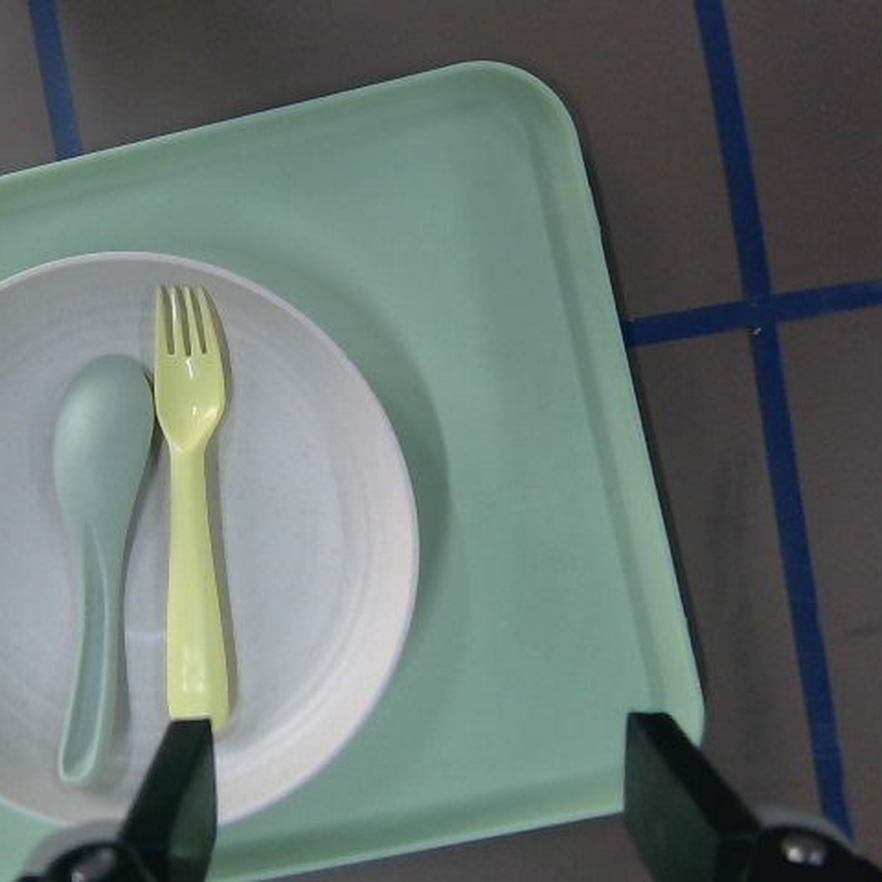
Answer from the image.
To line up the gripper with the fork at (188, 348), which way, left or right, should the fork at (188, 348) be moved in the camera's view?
right
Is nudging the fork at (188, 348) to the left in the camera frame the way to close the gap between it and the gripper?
no
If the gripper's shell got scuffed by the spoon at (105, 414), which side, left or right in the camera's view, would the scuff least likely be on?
right
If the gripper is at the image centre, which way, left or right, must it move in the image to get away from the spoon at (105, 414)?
right
